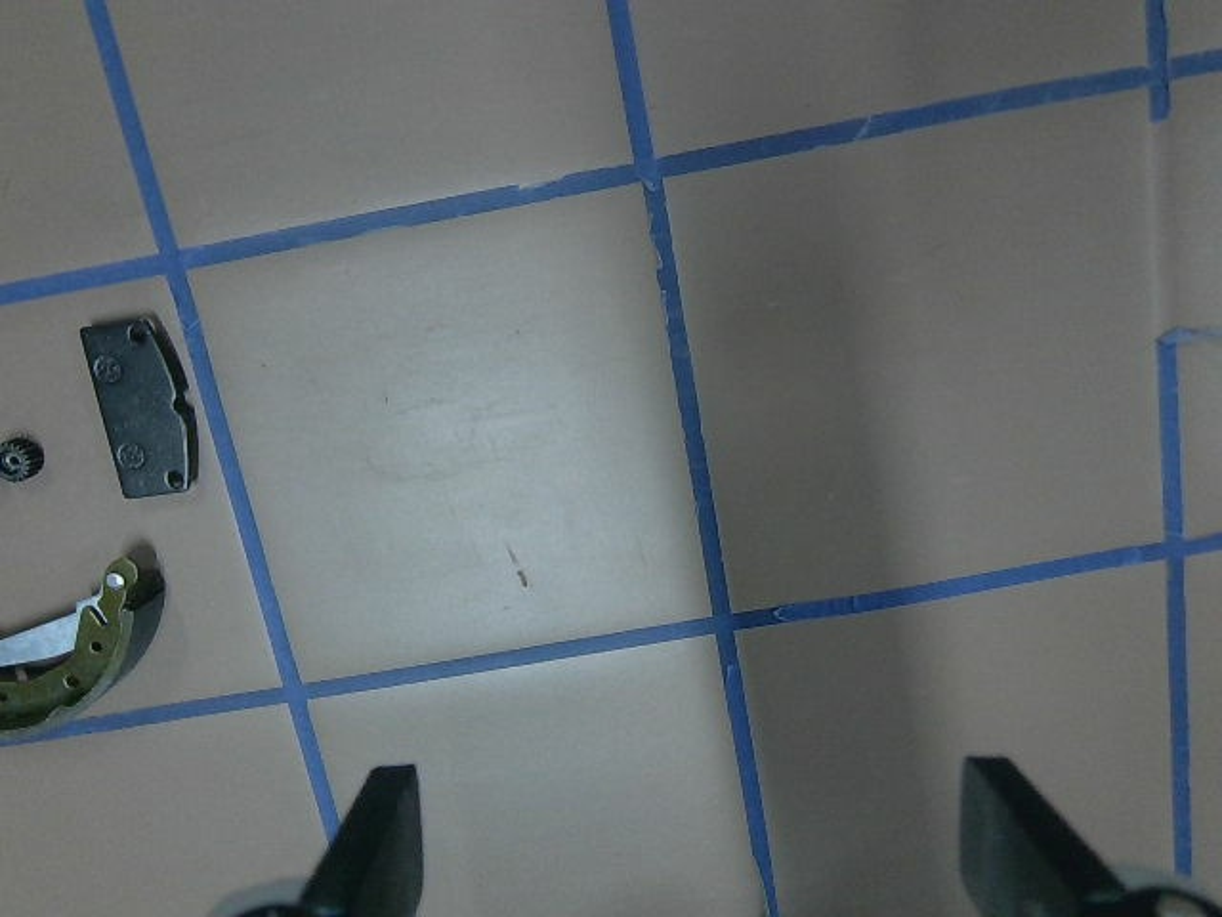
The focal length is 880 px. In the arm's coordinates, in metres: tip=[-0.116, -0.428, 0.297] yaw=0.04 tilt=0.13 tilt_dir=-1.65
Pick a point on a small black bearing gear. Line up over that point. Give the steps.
Small black bearing gear: pixel (20, 453)
Spot straight below the gripper: (648, 436)
Gap right in the image ≈ -0.325 m
Gap up in the image ≈ -0.004 m
Image right, in the arm's axes = (cos(yaw), sin(yaw)) = (cos(0.04), sin(0.04)) = (0.999, 0.040)
Image up, in the arm's axes = (-sin(yaw), cos(yaw)) = (-0.040, 0.999)
Move = gap right × image right + gap up × image up = -0.325 × (0.999, 0.040) + (-0.004) × (-0.040, 0.999) = (-0.325, -0.017) m
Target = tip + move = (-0.116, -0.428) + (-0.325, -0.017) = (-0.441, -0.445) m
Distance to move = √((-0.325)² + (-0.017)²) = 0.325 m
Lined up before moving (within 0.02 m)? 0.325 ≥ 0.02, so no
